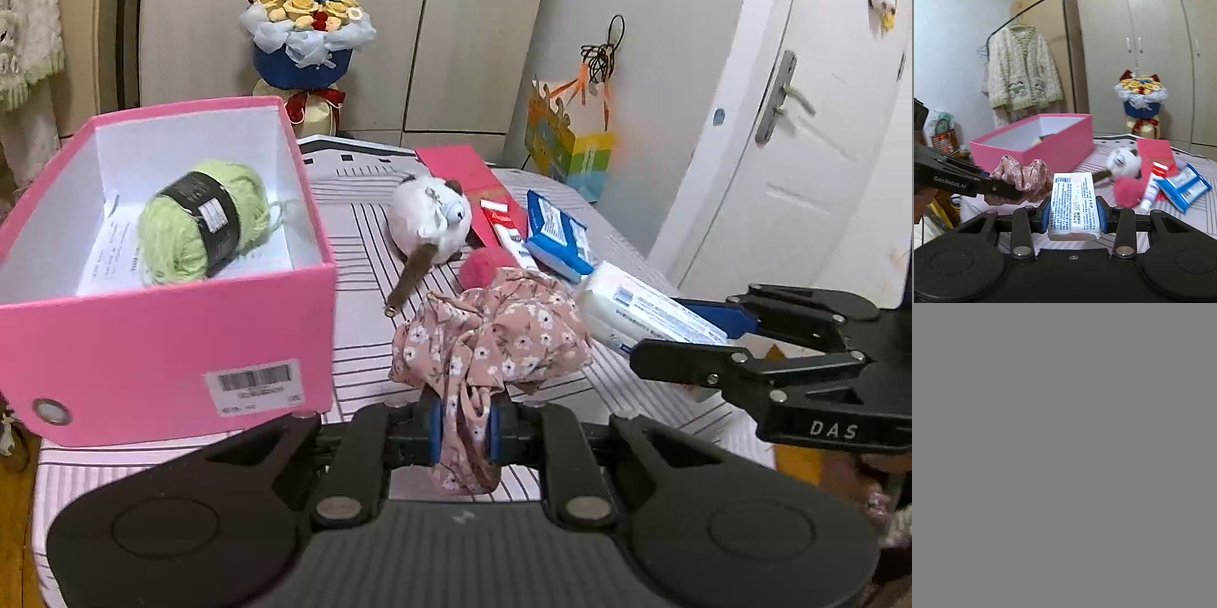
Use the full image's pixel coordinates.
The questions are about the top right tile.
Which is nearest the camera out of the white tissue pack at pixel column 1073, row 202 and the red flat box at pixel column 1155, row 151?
The white tissue pack
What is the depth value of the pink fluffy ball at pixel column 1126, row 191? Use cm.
28.0 cm
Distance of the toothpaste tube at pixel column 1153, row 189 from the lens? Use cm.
28.8 cm
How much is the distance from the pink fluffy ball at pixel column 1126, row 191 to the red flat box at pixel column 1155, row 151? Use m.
0.164 m
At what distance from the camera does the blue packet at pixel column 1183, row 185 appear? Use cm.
26.8 cm
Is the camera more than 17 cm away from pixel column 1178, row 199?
Yep
